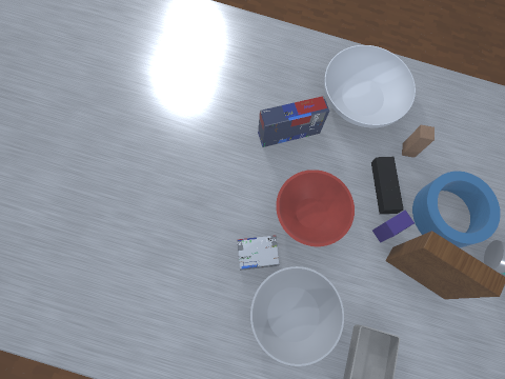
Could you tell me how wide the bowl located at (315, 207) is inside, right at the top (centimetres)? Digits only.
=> 10.2
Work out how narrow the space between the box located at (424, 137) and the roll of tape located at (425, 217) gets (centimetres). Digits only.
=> 4.7
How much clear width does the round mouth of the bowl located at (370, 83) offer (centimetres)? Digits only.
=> 14.0
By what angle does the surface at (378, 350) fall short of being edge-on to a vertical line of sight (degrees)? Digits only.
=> 90
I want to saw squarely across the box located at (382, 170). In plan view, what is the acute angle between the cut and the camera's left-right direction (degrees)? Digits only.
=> 8
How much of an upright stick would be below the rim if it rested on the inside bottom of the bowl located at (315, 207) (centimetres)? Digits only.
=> 3.4
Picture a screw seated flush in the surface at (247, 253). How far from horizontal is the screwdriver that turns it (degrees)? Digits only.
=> 90
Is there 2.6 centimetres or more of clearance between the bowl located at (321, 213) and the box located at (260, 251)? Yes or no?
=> no
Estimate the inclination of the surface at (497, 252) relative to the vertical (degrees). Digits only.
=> 0
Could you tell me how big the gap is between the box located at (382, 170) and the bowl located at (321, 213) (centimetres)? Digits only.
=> 4.9
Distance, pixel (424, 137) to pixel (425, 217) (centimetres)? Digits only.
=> 11.3
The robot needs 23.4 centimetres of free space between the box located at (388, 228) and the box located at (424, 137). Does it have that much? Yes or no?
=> no
